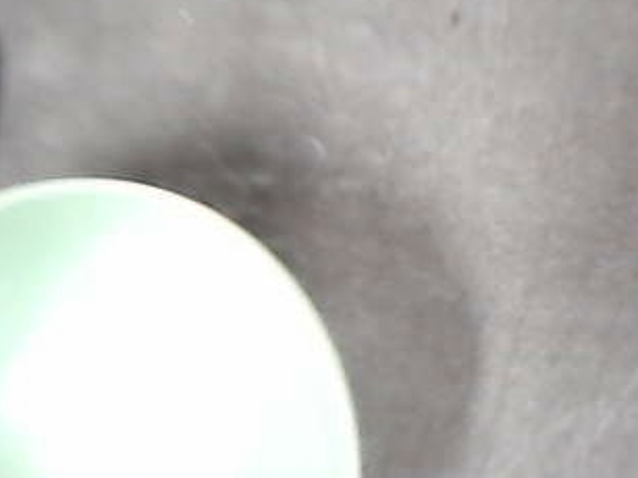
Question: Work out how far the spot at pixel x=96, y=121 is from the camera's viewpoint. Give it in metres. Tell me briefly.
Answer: 0.282 m or so.

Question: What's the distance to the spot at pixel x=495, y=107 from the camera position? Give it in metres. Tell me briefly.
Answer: Around 0.257 m.

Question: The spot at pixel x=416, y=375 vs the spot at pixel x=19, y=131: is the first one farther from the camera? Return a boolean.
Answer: False

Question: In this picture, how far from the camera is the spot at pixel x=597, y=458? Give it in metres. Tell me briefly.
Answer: Somewhere near 0.233 m.

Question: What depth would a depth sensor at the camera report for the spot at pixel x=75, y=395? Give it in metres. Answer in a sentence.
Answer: The spot at pixel x=75, y=395 sits about 0.268 m away.

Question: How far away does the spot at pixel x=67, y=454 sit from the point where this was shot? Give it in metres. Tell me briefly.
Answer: 0.265 m, roughly.

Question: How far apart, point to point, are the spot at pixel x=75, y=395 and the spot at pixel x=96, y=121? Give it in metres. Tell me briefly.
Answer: 0.081 m

